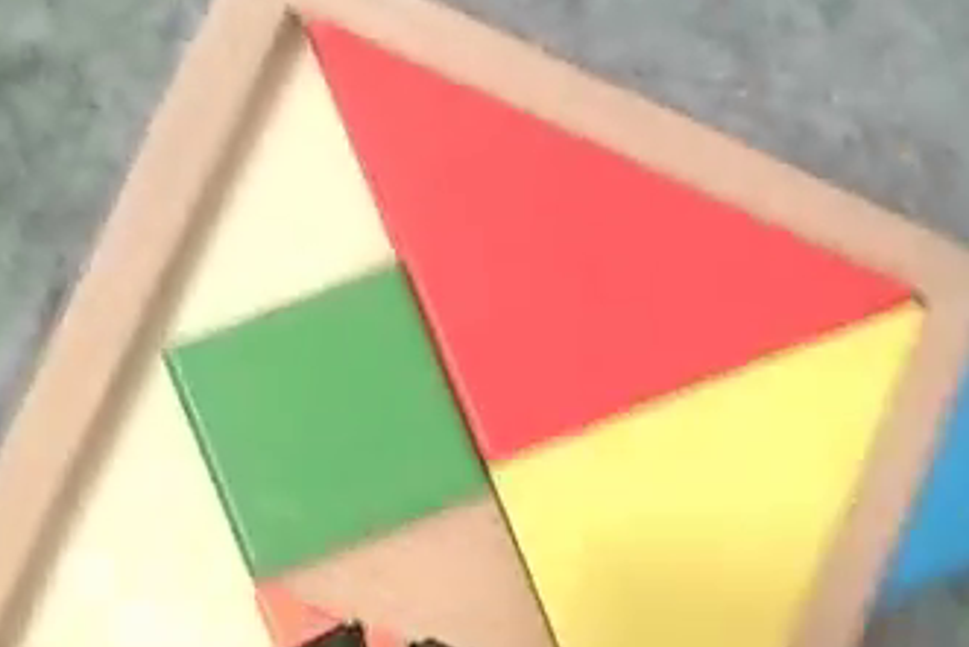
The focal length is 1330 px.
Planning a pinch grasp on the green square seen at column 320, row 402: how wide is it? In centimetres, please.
approximately 3.5 cm
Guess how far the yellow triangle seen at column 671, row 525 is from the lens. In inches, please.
approximately 7.4 in
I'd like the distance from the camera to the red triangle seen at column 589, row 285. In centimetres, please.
approximately 18.9 cm
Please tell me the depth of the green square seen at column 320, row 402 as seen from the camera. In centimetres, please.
approximately 18.4 cm
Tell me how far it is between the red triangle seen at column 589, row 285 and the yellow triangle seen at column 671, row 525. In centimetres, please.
approximately 3.6 cm
